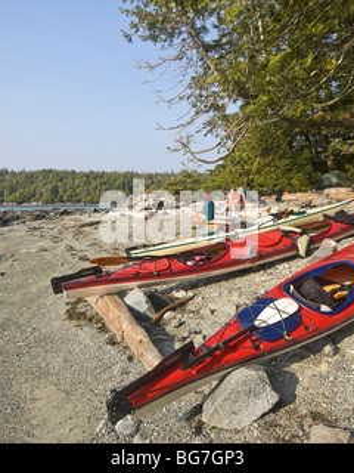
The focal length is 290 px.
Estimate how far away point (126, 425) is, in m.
3.43
